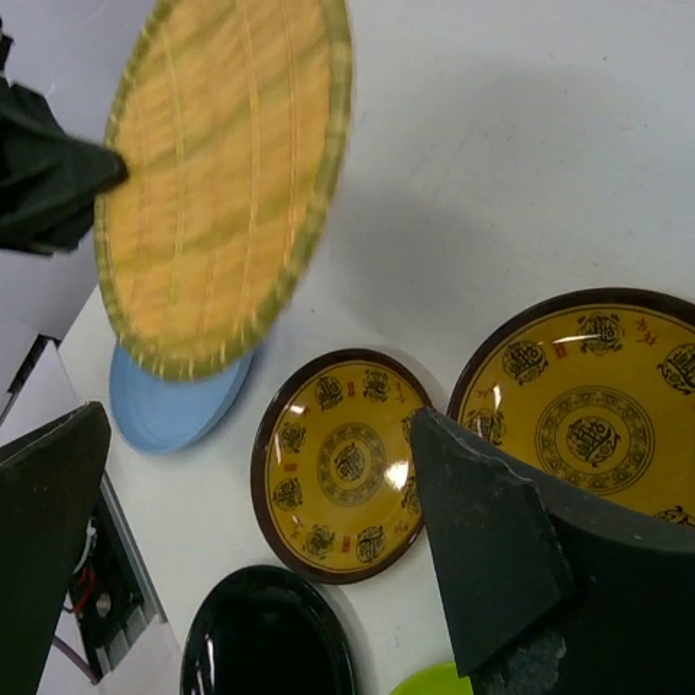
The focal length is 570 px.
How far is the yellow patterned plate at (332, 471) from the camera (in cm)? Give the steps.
True span ~ 15.1 cm
Edge pixels: (331, 583), (345, 350)
Span in pixels = sqrt((345 - 331)**2 + (583 - 350)**2) = 233 px
Distance = focal length * true span / span in pixels = 570 * 15.1 / 233 = 36.9 cm
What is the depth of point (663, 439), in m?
0.261
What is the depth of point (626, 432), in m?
0.272
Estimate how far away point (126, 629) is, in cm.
48.1
